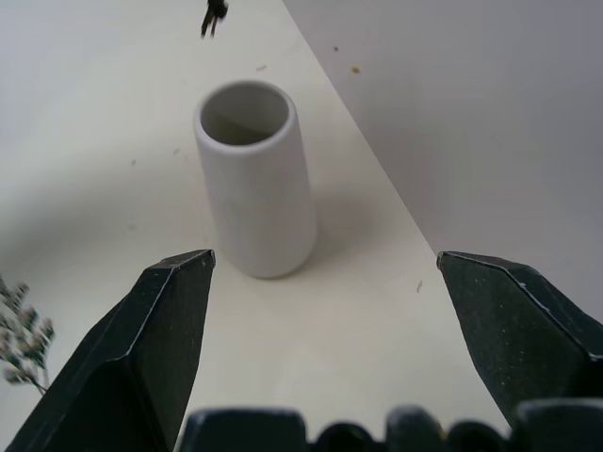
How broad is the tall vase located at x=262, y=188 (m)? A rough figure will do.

0.06 m

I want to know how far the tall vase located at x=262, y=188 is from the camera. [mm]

219 mm

